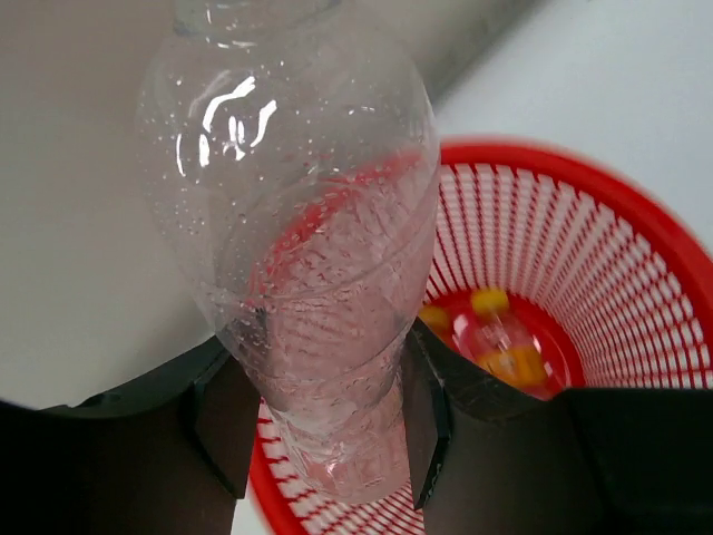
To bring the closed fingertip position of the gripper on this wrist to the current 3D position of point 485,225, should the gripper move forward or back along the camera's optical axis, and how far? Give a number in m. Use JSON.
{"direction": "forward", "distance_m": 0.159}

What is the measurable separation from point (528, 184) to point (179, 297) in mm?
373

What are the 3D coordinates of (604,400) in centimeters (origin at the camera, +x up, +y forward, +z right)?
(-1.0, 3.3, 2.0)

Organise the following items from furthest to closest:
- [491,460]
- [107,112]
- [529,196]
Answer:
1. [107,112]
2. [529,196]
3. [491,460]

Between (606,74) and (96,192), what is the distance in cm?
48.4

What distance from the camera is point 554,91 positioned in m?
0.448

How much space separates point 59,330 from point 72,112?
21.3cm

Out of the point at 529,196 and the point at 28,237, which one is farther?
the point at 28,237

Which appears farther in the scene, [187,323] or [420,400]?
[187,323]

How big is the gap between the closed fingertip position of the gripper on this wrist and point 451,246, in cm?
21.7

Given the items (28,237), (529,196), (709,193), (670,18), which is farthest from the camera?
(670,18)

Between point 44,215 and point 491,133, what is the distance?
0.414 meters

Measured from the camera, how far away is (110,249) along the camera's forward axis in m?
0.374

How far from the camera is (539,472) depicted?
43 millimetres

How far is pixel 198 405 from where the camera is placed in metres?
0.083

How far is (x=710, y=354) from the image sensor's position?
197 mm

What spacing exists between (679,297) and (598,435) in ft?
0.739

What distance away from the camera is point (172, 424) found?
0.235 ft

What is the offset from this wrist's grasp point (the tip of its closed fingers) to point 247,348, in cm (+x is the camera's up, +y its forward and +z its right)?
(-0.4, -3.3, -2.1)

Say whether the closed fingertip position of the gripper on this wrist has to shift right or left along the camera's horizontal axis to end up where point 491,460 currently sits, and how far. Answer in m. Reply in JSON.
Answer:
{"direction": "right", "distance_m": 0.023}

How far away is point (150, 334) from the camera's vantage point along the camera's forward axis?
0.486 meters

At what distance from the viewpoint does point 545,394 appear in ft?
1.117

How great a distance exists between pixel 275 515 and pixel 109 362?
1.126 ft

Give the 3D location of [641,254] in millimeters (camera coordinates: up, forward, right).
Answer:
(9, 224, 151)

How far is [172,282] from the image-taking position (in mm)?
452

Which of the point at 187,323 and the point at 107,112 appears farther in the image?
the point at 187,323

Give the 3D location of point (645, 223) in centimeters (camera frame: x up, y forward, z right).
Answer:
(2.3, 20.8, 14.3)
